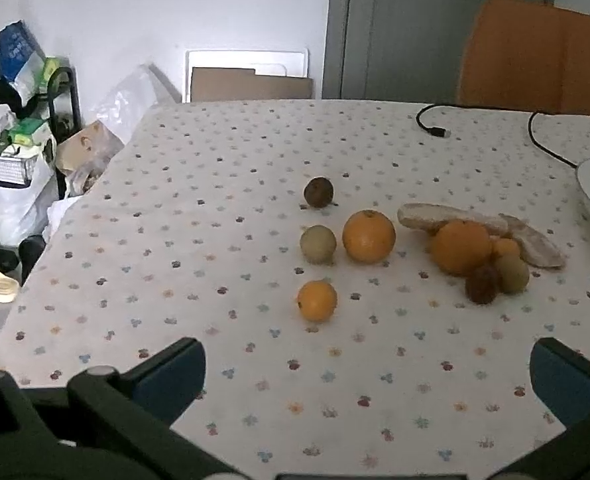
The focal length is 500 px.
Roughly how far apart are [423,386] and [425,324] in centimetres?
5.0

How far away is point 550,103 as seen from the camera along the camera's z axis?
0.824 metres

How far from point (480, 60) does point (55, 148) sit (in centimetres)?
141.0

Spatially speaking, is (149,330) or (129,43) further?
(129,43)

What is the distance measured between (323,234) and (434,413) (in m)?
0.150

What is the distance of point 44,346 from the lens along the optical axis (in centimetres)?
27.4

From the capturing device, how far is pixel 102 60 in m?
1.712

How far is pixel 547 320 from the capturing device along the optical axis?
29.6cm

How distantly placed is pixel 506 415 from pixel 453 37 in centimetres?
172.2

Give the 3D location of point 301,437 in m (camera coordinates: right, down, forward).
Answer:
(0.001, 0.098, 0.233)

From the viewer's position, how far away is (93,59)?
170.9cm

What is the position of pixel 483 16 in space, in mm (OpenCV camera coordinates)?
(325, -399, 770)

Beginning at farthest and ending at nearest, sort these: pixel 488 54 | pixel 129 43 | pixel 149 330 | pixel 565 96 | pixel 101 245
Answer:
pixel 129 43 > pixel 565 96 > pixel 488 54 > pixel 101 245 > pixel 149 330

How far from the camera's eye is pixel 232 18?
1.652 metres

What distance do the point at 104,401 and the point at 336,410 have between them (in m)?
0.182

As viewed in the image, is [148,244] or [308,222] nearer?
[148,244]

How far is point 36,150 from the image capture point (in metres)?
1.469

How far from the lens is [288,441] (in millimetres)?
231

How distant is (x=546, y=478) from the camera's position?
57 mm

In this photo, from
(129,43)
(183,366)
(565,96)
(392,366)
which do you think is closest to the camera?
(183,366)

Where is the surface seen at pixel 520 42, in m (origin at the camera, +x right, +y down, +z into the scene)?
(0.399, -0.361, 0.777)

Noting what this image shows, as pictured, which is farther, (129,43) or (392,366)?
(129,43)

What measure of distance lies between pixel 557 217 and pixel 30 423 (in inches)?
17.42
